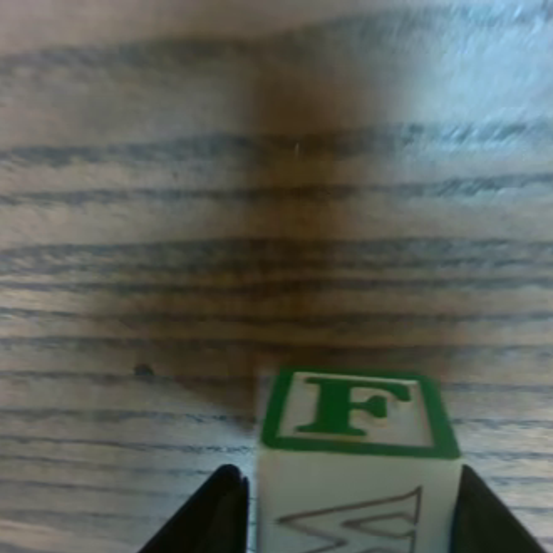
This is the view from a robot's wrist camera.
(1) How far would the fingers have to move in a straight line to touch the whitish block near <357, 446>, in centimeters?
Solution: 2.3 centimeters
